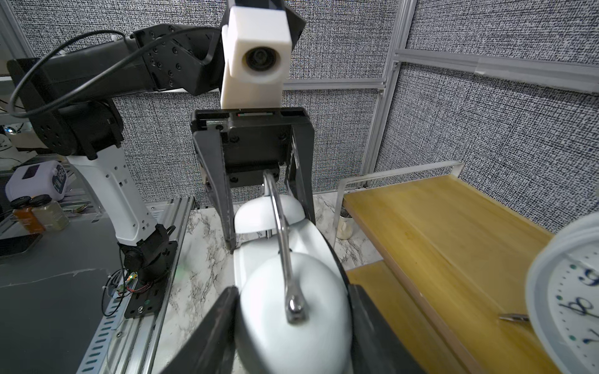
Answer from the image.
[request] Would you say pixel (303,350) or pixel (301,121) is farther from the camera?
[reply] pixel (301,121)
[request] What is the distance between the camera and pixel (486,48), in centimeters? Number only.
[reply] 46.9
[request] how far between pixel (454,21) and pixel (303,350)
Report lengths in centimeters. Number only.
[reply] 75.6
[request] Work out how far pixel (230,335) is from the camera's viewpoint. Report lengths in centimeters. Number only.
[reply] 8.1
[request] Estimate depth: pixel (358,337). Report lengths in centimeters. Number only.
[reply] 7.7
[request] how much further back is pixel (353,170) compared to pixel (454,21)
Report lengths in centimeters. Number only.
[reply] 40.5
